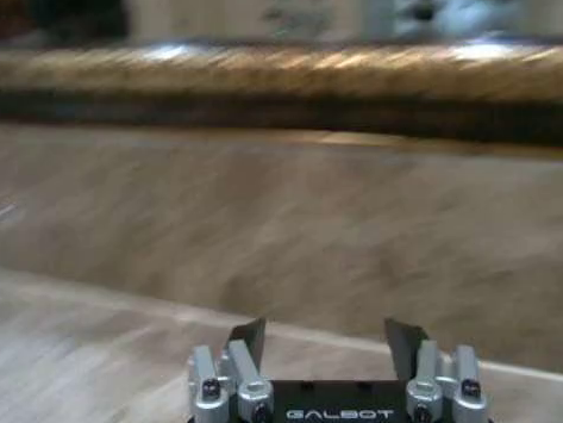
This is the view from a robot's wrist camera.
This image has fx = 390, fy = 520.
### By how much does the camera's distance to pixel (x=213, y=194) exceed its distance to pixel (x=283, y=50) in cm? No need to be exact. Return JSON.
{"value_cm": 6}

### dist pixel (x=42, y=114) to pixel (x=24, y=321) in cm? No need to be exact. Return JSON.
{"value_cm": 15}

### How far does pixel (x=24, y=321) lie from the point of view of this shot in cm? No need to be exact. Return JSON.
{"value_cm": 38}

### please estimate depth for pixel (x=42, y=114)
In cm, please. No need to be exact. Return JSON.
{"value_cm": 35}

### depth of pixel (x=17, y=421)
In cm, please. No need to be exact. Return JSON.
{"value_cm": 29}

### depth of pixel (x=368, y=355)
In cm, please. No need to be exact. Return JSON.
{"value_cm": 31}

